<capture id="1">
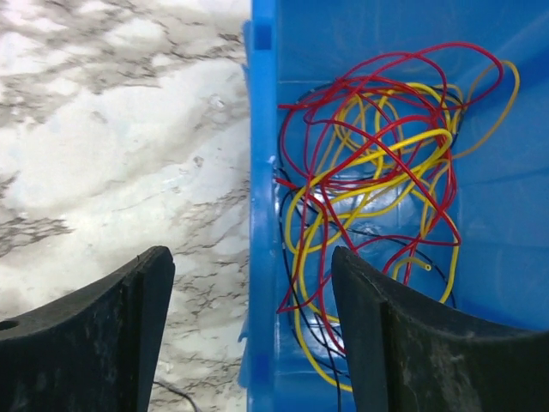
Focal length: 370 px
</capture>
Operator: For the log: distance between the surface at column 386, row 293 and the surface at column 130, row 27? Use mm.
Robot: 266
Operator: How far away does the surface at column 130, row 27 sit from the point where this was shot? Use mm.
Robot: 267
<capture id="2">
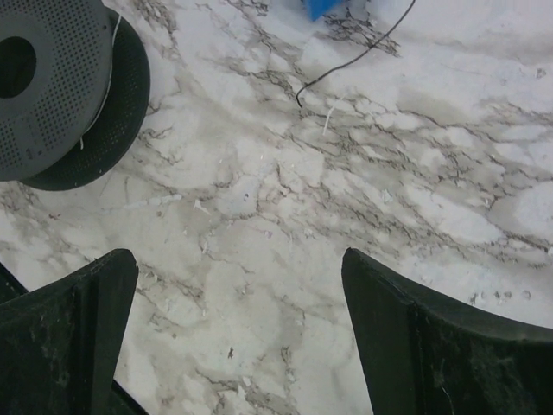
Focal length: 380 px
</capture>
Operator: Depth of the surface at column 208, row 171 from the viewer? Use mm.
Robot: 335
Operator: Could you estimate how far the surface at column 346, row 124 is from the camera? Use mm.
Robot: 317
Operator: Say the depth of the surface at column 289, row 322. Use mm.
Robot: 310
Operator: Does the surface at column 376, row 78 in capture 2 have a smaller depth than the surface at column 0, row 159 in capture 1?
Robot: no
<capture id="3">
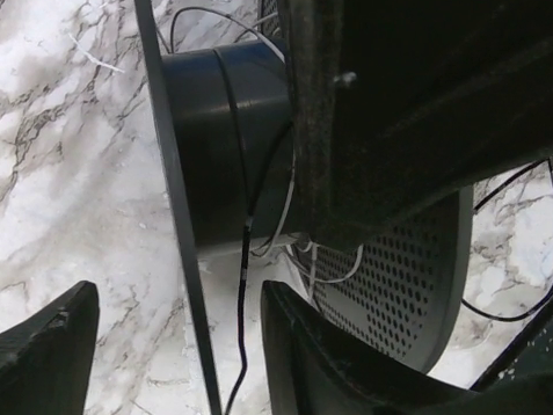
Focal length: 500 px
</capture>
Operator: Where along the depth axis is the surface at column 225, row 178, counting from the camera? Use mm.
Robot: 170
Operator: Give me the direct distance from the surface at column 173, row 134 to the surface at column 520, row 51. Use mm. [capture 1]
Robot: 212
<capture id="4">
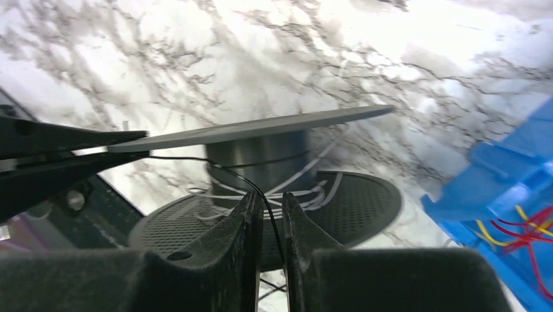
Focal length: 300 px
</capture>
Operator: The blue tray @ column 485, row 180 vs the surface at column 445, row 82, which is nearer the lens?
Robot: blue tray @ column 485, row 180
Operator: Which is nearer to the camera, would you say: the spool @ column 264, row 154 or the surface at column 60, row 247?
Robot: spool @ column 264, row 154
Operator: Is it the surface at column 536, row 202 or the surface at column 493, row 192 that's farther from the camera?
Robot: surface at column 536, row 202
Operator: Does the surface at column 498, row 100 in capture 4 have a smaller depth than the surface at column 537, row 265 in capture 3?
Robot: yes
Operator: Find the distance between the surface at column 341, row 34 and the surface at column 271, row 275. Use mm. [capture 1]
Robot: 130
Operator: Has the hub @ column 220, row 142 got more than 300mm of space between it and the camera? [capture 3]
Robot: no
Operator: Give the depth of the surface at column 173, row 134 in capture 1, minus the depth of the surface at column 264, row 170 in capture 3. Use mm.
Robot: 91
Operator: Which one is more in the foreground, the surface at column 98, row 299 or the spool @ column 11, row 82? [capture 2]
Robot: surface at column 98, row 299
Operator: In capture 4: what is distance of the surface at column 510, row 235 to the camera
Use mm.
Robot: 267
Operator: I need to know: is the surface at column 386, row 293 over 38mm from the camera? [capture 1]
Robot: yes
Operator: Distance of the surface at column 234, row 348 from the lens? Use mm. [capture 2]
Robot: 316
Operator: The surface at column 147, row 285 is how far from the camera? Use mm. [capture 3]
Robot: 295
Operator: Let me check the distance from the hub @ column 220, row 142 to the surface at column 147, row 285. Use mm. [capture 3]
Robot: 156
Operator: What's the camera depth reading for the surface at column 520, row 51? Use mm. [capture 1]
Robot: 194
